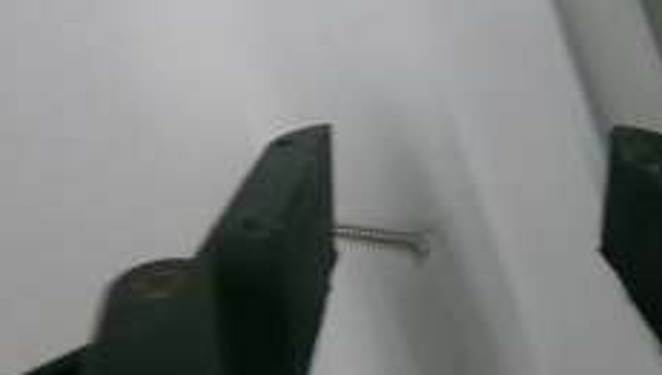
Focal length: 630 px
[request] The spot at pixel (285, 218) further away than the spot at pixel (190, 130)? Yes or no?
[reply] no
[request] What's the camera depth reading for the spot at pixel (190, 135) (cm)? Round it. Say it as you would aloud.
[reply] fifteen centimetres
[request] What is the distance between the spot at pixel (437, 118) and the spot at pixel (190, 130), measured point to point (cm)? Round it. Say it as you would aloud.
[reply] six centimetres
